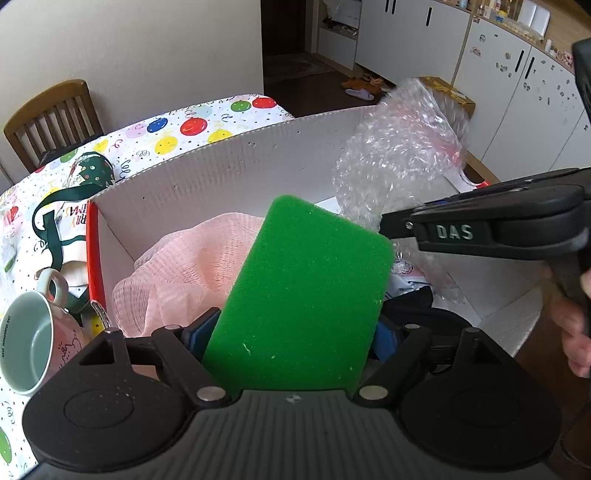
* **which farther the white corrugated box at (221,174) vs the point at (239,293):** white corrugated box at (221,174)
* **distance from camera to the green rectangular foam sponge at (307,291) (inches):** 4.4
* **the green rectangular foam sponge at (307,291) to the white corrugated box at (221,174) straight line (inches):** 5.3
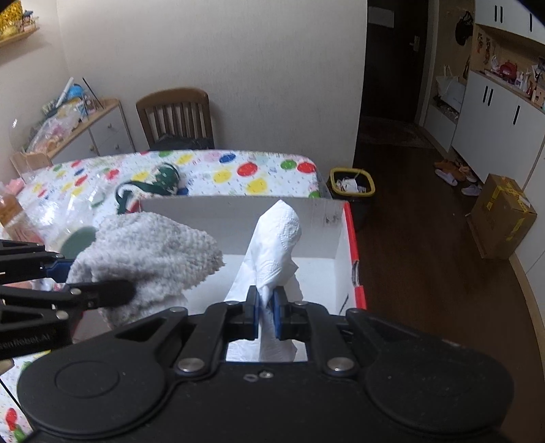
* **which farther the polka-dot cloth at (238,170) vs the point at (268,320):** polka-dot cloth at (238,170)
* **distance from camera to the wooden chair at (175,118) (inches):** 46.5
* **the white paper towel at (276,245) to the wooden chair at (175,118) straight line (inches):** 50.9
